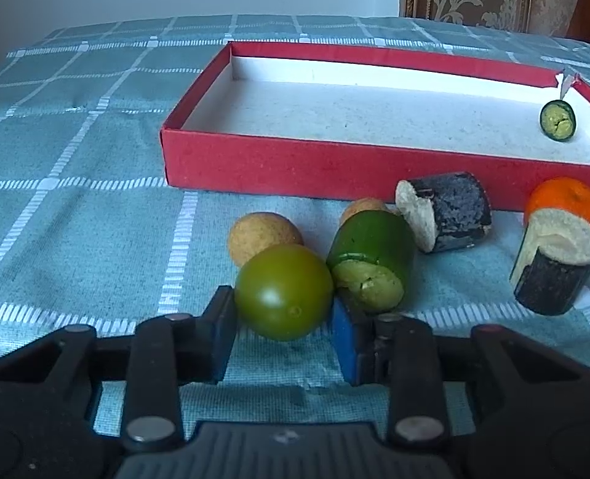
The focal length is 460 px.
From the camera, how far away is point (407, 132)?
11.89 inches

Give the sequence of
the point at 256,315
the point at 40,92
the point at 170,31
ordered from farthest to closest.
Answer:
1. the point at 170,31
2. the point at 40,92
3. the point at 256,315

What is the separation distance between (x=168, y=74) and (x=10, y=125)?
158 millimetres

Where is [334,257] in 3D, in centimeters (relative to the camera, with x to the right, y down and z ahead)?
(1.4, 0.7, 16.5)

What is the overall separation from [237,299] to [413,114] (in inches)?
9.56

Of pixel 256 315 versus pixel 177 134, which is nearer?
pixel 256 315

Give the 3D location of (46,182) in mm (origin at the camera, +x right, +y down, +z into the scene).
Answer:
(-149, -31, 245)

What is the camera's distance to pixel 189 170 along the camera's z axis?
22.9 centimetres

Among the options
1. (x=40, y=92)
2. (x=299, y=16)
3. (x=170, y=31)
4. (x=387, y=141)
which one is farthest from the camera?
(x=299, y=16)

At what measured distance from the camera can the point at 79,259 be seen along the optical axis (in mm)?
193

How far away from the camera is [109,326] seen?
16.5 cm

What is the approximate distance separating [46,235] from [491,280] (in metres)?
0.211

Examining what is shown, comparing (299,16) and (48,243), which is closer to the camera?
(48,243)

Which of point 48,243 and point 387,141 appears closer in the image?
point 48,243

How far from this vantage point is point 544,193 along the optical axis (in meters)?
0.197

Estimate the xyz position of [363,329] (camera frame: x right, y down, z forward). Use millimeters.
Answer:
(16, 22, 109)

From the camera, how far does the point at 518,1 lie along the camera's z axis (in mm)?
916

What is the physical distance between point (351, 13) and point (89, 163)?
79.7 cm

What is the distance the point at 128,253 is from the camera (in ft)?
0.655

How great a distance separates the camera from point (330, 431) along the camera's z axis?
65 millimetres

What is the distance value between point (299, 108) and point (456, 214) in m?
0.172

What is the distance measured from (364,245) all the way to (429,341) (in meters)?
0.075

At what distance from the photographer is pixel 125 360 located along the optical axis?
0.306ft
